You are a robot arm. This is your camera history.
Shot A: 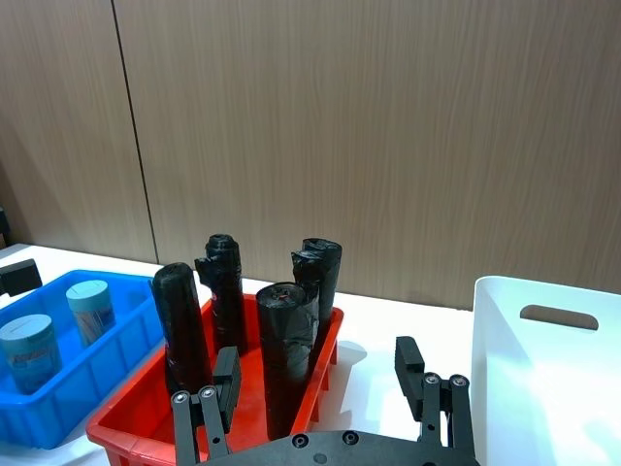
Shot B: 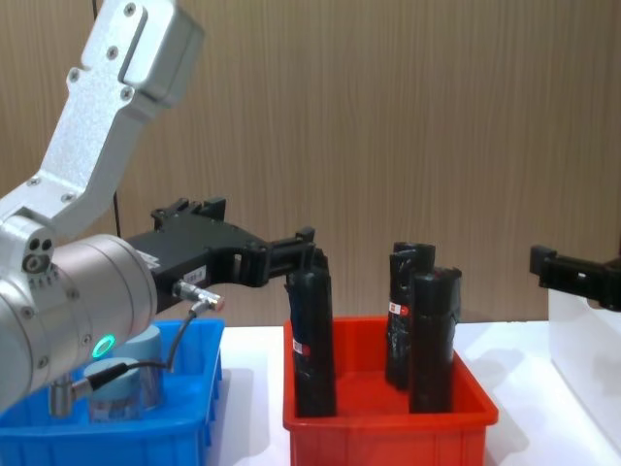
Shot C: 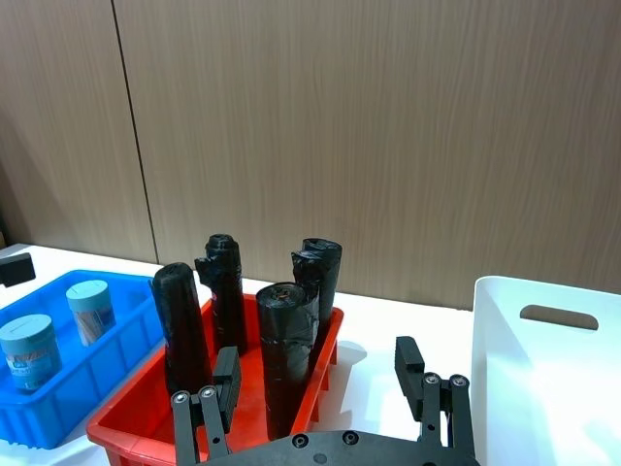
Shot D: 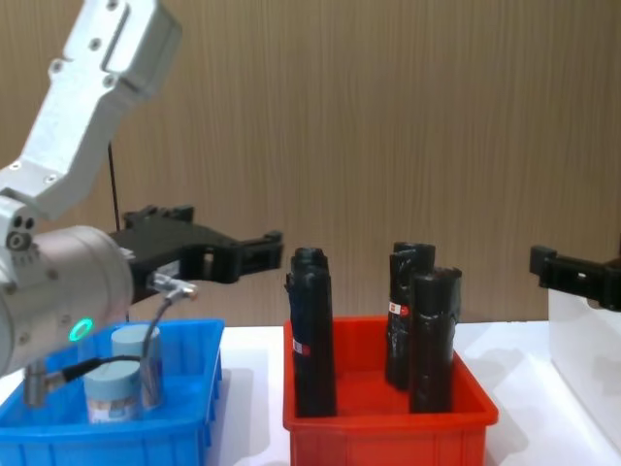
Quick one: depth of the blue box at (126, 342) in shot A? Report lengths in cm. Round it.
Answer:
about 46 cm
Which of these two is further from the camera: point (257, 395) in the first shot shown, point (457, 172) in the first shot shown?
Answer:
point (457, 172) in the first shot shown
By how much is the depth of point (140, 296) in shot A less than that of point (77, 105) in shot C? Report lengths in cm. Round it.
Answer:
12 cm
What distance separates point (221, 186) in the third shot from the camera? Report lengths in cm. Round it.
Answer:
about 66 cm
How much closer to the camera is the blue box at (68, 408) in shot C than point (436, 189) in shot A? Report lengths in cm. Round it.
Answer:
17 cm
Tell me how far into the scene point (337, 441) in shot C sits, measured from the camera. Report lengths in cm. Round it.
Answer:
about 11 cm
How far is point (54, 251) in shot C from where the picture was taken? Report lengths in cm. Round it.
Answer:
about 83 cm
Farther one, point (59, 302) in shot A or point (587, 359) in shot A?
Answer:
point (59, 302) in shot A
